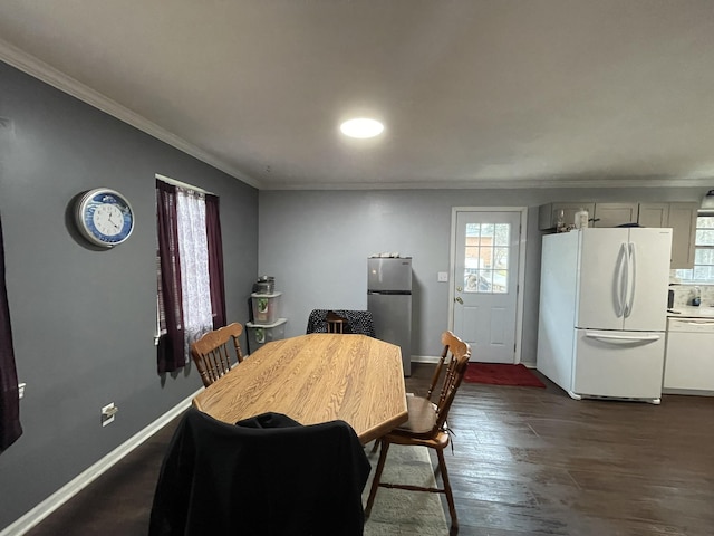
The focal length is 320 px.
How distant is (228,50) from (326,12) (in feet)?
1.70

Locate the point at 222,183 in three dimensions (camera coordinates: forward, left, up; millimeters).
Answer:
(3375, 1435, 899)

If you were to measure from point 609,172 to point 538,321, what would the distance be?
1827 millimetres

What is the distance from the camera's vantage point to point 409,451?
229 cm

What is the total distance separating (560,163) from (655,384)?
7.58 feet

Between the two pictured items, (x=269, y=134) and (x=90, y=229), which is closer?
(x=90, y=229)

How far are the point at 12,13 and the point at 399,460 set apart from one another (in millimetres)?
2997

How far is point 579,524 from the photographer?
1.69 meters

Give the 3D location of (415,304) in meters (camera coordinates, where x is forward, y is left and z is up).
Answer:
(4.14, -0.77, -0.48)

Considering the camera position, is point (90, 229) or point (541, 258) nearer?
point (90, 229)

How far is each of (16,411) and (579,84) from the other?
320 centimetres

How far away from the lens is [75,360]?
182 centimetres

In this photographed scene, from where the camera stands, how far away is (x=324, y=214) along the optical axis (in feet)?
13.8

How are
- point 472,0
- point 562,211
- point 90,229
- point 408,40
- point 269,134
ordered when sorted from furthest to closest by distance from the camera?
point 562,211
point 269,134
point 90,229
point 408,40
point 472,0

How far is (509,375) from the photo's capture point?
3682 mm

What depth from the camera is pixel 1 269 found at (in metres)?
1.43

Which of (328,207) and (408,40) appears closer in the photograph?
(408,40)

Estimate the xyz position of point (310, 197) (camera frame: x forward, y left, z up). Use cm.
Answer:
(422, 62, 95)

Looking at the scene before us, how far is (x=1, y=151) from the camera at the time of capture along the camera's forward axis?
1.46 metres

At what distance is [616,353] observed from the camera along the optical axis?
10.1 ft

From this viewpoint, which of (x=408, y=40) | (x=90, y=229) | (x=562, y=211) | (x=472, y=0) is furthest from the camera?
(x=562, y=211)

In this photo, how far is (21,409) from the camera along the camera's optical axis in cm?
156

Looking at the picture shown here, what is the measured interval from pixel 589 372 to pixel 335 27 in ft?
11.8
